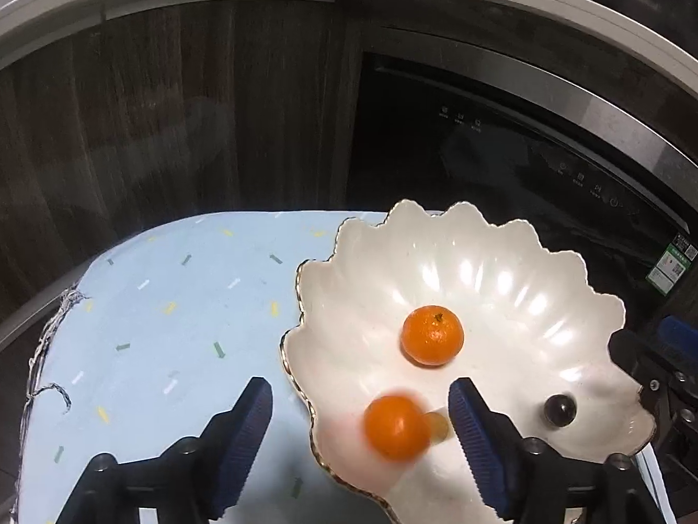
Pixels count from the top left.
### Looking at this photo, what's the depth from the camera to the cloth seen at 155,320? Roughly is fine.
Roughly 24cm.

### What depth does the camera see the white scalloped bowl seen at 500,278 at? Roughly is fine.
Roughly 28cm.

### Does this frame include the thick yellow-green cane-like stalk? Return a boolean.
False

